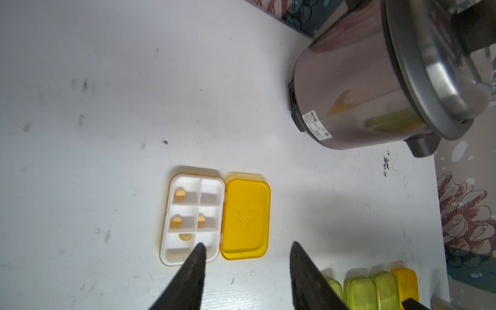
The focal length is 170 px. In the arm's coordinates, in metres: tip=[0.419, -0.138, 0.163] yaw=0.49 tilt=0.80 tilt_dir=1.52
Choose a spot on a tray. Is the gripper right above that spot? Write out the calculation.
Tray: pixel (193, 220)
Going straight down, the gripper lands at: (194, 215)
Error right in the picture: about 0.000 m
Error up in the picture: about -0.006 m
Picture right, in the arm's axes = (cos(yaw), sin(yaw)) = (cos(0.49), sin(0.49)) = (0.882, 0.471)
Picture up, in the arm's axes = (-sin(yaw), cos(yaw)) = (-0.471, 0.882)
Move = error right * picture right + error up * picture up = 0.000 * (0.882, 0.471) + (-0.006) * (-0.471, 0.882) = (0.003, -0.005) m
Goal = tip + move = (0.419, -0.138) + (0.003, -0.005) = (0.422, -0.143) m
Length of the move = sqrt(0.003^2 + (-0.005)^2) = 0.006 m
Lined up (within 0.02 m)? 0.006 < 0.02, so yes
